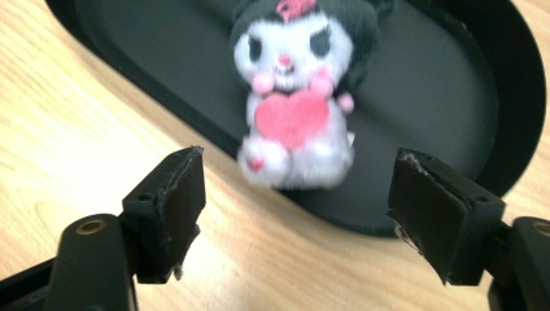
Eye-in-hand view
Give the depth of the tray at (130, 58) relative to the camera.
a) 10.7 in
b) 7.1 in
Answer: b
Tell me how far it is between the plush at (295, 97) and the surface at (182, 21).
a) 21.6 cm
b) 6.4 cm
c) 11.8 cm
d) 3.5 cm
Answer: c
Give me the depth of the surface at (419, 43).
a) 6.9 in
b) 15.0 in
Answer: a
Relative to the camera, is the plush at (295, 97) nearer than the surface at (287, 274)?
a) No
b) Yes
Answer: b
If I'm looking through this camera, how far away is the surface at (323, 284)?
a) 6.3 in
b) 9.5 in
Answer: a
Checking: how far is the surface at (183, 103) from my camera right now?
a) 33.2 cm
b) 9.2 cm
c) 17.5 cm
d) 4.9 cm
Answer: c
